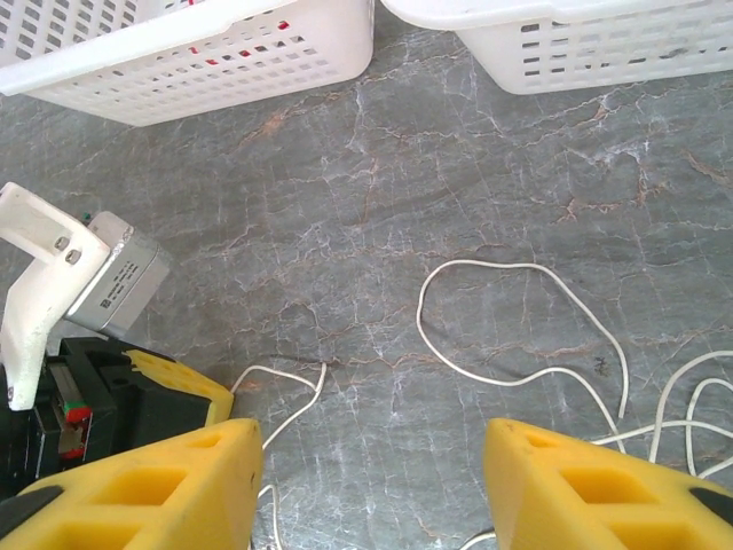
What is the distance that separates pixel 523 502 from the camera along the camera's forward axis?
2.81 inches

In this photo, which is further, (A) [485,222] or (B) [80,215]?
(B) [80,215]

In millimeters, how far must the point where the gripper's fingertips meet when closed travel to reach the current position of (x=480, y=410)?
130

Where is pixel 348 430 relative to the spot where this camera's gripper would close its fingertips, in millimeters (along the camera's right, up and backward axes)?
(-12, -46, -136)

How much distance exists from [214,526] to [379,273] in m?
0.181

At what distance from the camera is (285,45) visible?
22.2 cm

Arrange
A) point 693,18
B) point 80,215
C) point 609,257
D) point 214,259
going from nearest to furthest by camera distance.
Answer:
point 693,18 → point 609,257 → point 214,259 → point 80,215

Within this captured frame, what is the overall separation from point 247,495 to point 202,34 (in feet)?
0.585

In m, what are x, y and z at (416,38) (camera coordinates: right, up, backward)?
(0.028, 0.142, -0.271)

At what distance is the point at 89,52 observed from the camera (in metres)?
0.204

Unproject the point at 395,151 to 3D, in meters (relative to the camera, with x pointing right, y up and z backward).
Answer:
(0.014, 0.069, -0.258)

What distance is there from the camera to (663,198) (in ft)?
0.666

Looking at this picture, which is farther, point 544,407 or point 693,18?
point 544,407

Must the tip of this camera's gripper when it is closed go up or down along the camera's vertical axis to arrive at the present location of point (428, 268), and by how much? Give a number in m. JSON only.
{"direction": "up", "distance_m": 0.037}

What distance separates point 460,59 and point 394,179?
80 millimetres

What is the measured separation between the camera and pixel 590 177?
0.711 feet

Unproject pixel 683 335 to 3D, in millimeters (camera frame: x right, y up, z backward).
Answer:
(132, -27, -188)

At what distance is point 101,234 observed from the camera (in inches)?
6.68

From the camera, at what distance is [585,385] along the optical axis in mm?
196

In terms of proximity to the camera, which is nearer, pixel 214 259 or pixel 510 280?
pixel 510 280

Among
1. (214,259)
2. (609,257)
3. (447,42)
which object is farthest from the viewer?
(214,259)

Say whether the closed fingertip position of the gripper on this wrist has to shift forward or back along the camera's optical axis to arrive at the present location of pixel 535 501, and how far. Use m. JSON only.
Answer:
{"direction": "back", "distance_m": 0.026}

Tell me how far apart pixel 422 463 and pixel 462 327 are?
6.8 centimetres

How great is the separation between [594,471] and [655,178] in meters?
0.183

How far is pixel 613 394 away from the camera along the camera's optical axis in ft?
0.630

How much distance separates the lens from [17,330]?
158 mm

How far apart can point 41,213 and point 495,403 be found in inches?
8.00
